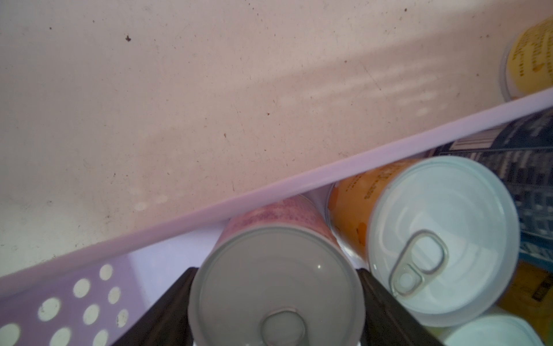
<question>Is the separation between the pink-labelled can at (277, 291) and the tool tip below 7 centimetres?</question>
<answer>Yes.</answer>
